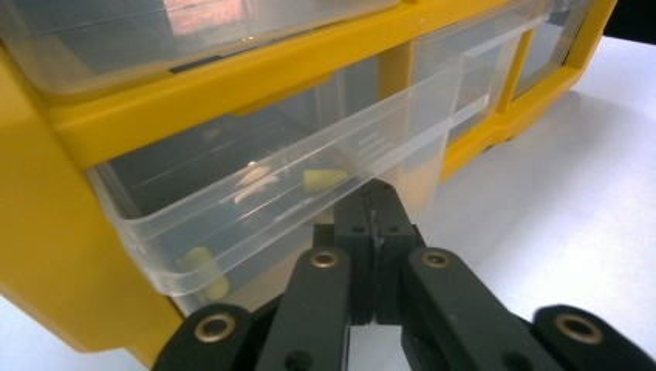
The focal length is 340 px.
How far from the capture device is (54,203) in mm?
69

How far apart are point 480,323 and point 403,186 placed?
3.90 inches

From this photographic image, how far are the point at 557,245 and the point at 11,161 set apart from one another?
0.748ft

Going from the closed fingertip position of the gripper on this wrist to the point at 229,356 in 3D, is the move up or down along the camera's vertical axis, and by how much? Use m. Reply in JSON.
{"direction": "down", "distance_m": 0.019}

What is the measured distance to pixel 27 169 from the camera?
2.51 inches

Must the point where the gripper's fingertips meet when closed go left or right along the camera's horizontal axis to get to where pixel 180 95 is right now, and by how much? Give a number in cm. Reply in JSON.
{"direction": "left", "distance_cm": 4.6}

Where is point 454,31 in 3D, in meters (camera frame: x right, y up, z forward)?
(0.055, 0.068, 0.146)

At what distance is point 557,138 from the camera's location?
0.260 metres

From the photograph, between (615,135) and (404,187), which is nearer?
(404,187)

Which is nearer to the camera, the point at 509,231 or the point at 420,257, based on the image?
the point at 420,257

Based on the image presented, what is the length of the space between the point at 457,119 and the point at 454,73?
2.2cm

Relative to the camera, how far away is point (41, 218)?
0.069m

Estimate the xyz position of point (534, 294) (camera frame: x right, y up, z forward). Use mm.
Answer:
(102, -54, 165)

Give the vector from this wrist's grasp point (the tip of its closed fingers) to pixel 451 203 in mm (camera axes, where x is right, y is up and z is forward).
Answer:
(68, -4, 98)

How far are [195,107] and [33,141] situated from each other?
33mm

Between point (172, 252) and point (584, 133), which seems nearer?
point (172, 252)

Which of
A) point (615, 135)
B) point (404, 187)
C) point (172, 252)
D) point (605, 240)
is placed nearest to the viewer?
point (172, 252)

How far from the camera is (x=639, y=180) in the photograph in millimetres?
223

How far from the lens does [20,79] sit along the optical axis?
6.1cm

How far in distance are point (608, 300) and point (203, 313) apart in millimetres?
191

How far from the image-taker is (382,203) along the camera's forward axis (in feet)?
0.310

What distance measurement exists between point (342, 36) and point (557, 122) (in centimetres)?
25.0

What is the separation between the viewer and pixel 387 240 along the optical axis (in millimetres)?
79

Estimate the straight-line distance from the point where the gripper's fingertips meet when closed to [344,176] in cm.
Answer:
2.8

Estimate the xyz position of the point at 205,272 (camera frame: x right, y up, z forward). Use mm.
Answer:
(-25, -18, 68)

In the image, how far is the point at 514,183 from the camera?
0.224 m

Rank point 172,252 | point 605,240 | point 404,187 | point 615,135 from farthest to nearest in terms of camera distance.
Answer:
point 615,135, point 605,240, point 404,187, point 172,252
